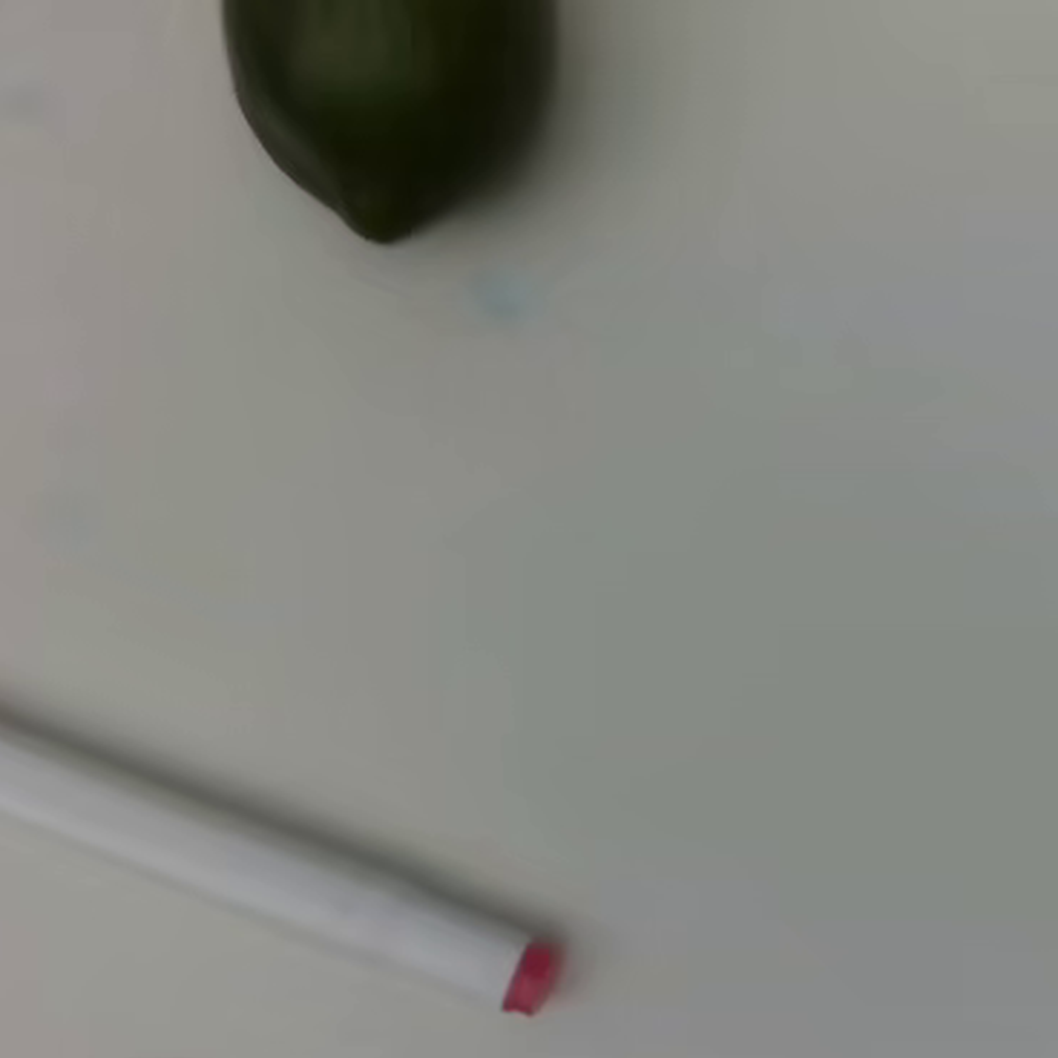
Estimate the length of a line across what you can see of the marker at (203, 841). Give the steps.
Actual size ~ 1.4 cm
Edges: (185, 888), (215, 810)
Size in the image = sqrt((215 - 185)**2 + (888 - 810)**2) = 84 px
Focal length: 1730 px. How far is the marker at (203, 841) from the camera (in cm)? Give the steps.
Distance = focal length * actual size / size in the image = 1730 * 1.4 / 84 = 28.8 cm
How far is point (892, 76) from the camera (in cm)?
31.4
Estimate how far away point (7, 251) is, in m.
0.320
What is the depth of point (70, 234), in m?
0.319
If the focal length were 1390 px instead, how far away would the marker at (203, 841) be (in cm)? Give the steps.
Distance = focal length * actual size / size in the image = 1390 * 1.4 / 84 = 23.2 cm
